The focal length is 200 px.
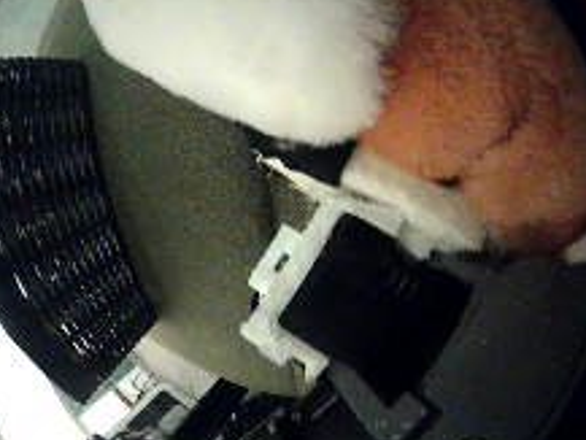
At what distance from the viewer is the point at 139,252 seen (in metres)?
0.174

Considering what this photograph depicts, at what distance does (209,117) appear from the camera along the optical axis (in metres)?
0.096

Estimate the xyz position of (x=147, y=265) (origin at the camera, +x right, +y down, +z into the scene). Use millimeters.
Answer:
(-154, 52, 178)

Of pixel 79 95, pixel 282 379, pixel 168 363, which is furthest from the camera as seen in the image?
pixel 168 363

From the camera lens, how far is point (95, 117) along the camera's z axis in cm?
11.6

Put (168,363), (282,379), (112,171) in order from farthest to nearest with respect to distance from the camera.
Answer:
(168,363) > (282,379) > (112,171)

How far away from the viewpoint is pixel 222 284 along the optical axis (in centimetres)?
14.6

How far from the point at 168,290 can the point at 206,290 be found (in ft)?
0.211

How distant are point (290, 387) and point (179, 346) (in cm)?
18.7

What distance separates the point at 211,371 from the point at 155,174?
30.0 cm

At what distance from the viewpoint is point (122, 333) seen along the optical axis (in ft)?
0.478

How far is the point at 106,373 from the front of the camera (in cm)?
11.7

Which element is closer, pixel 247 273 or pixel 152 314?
pixel 247 273

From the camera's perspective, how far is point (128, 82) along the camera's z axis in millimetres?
97

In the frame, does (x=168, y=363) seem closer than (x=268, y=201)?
No

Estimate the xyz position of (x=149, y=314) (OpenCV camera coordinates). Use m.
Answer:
(-0.162, 0.115, 0.185)

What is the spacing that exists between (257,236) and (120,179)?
14.4cm

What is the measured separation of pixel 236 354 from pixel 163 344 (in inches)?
8.39

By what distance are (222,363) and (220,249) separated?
0.618 feet

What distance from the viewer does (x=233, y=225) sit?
0.120 meters

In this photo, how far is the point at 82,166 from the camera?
10.3 cm

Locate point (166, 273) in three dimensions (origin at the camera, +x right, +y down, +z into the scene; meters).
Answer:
(-0.122, 0.055, 0.169)

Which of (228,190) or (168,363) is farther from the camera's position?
(168,363)
